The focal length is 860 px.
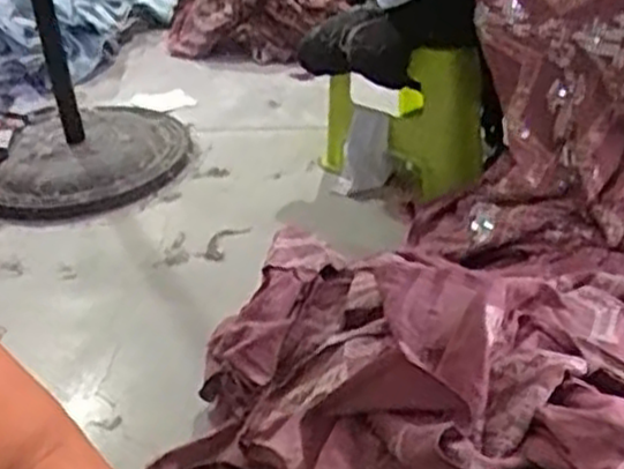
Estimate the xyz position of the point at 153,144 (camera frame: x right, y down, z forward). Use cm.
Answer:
(-28.8, -16.3, 158.8)

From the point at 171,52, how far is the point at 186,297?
969 millimetres

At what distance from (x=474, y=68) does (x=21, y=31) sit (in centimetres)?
106.6

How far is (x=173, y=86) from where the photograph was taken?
187.3 cm

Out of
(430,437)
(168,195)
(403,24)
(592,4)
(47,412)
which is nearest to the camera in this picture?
(47,412)

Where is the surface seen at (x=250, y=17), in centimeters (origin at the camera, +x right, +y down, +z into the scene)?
(-13.7, -48.5, 194.0)

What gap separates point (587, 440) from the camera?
58.1 cm

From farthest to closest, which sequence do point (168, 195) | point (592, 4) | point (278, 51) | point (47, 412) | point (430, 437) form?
point (278, 51) > point (168, 195) > point (592, 4) > point (430, 437) > point (47, 412)

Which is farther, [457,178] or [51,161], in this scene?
[51,161]

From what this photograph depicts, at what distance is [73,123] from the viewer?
1.57m

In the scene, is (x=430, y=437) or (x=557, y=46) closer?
(x=430, y=437)

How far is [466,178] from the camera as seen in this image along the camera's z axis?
129.5 centimetres

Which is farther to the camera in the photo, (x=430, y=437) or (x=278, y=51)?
(x=278, y=51)

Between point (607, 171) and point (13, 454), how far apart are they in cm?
97.8

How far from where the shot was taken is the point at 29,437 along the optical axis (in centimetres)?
35.0

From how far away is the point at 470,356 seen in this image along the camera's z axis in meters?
0.68

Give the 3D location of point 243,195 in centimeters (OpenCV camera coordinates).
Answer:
(-11.8, -6.7, 149.8)

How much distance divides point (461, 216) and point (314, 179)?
13.44 inches

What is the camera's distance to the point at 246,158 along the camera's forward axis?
1.56m

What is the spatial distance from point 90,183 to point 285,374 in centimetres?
75.5

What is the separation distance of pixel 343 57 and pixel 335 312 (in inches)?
22.57

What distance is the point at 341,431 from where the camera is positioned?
27.16 inches

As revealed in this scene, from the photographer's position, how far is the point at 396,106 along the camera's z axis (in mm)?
1365
